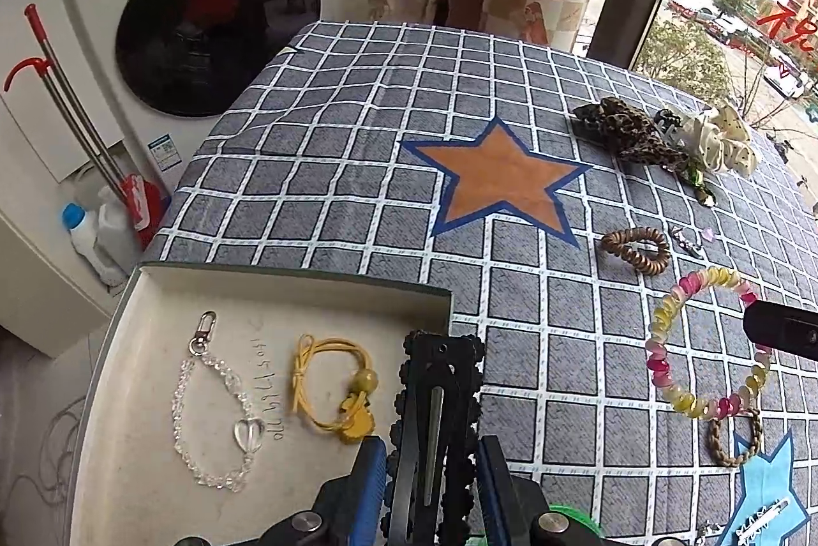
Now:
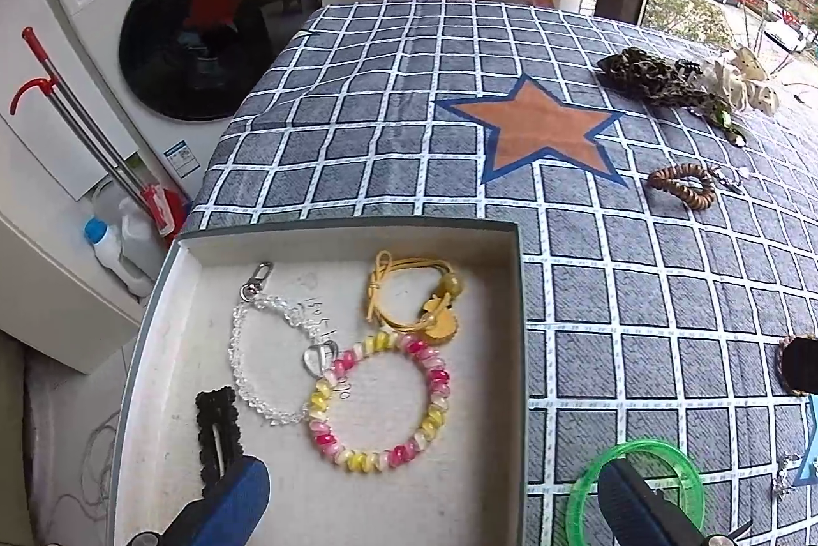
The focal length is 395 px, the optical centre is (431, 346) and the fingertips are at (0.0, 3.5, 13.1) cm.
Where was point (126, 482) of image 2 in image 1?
[81, 506]
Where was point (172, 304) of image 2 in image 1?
[130, 332]
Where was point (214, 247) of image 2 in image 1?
[172, 275]
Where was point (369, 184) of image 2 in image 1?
[323, 227]
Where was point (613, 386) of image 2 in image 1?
[531, 450]
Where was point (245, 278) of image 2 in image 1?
[196, 318]
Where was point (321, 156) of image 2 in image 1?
[283, 190]
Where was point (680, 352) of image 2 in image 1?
[605, 421]
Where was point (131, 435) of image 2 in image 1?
[86, 461]
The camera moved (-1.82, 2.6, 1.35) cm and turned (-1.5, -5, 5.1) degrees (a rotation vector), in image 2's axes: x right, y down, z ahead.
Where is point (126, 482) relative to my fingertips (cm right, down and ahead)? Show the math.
Match in image 1: (81, 506)
Lens distortion: too large to triangulate
Depth ≈ 16.5 cm
Right of the camera ≈ -17.4 cm
Down from the camera ≈ 7.8 cm
Offset = (right, down, depth) - fingertips = (-17.4, 7.8, 16.5) - (0.0, 3.5, 13.1) = (-17.4, 4.3, 3.4) cm
Between the fingers? no
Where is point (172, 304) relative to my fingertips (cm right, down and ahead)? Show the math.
Match in image 1: (130, 332)
Lens distortion: too large to triangulate
Depth ≈ 21.2 cm
Right of the camera ≈ -16.5 cm
Down from the camera ≈ -2.6 cm
Offset = (right, down, depth) - fingertips = (-16.5, -2.6, 21.2) - (0.0, 3.5, 13.1) = (-16.5, -6.1, 8.1) cm
Between the fingers? no
